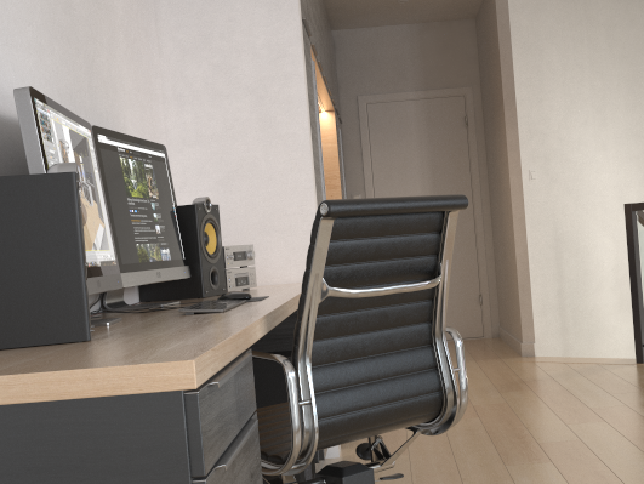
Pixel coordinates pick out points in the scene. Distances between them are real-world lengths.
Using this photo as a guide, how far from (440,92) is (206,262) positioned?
5613 millimetres

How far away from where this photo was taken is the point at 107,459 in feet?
5.06

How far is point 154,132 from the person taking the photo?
4.35 m

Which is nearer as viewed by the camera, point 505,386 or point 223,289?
point 223,289

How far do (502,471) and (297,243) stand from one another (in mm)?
1287

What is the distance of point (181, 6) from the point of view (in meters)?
4.57

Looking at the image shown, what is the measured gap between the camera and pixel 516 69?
7.47m

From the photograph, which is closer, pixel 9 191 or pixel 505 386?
pixel 9 191

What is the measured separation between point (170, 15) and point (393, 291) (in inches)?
98.4

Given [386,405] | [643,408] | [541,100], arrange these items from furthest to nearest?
1. [541,100]
2. [643,408]
3. [386,405]

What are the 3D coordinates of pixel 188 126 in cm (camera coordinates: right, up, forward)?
(-56, 48, 457)

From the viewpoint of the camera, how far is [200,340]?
1883 mm

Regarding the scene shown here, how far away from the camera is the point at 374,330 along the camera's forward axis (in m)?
2.54

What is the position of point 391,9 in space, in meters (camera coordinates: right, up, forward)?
(0.54, 1.82, 8.44)

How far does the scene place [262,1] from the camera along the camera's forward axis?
4.55 meters

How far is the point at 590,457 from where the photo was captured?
406cm

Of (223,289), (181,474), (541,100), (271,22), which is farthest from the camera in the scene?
(541,100)

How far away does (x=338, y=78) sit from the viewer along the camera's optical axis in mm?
9122

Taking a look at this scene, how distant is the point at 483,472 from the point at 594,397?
1697 millimetres

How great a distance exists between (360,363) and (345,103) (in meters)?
6.77

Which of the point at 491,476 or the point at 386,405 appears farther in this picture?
the point at 491,476

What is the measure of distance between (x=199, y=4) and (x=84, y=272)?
269 centimetres

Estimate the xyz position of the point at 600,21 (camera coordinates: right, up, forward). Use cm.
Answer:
(215, 170, 821)
